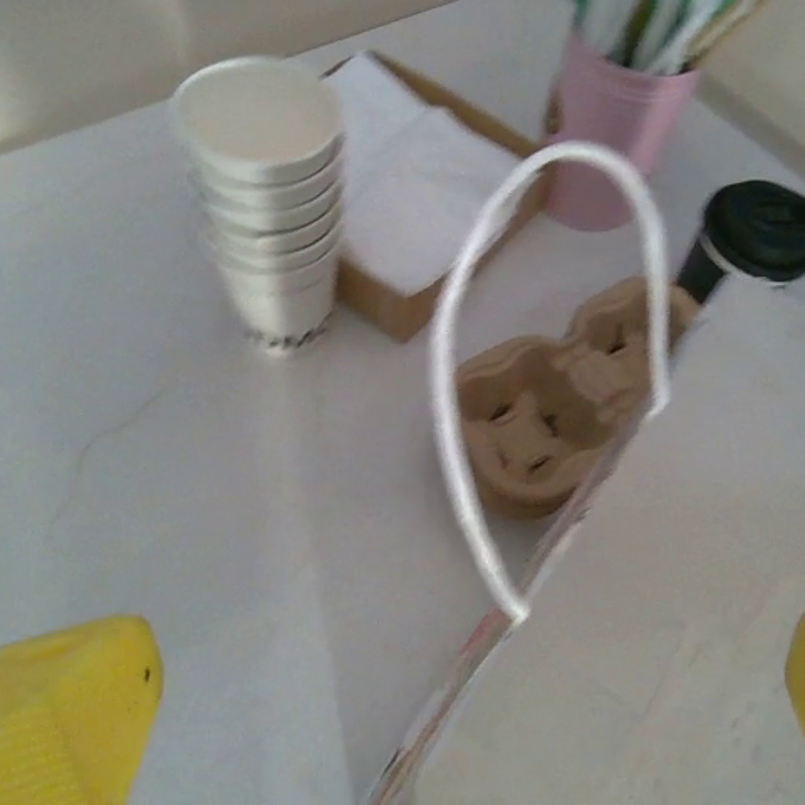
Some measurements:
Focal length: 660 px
Prompt: Would swinging the camera left bring the white cup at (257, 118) closer to the middle of the image?
Response: yes

Prompt: Would cropping away the right half of this picture keep the white cup in view?
Response: yes

